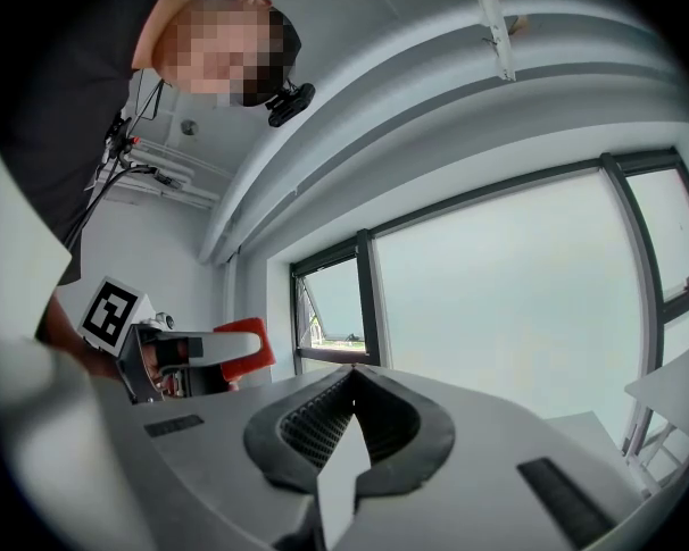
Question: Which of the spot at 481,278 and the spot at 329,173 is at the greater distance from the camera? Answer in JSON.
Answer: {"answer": "spot at 329,173"}

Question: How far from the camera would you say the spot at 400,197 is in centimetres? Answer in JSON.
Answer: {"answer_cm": 81.7}

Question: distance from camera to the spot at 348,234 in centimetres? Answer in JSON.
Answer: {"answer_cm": 121.0}

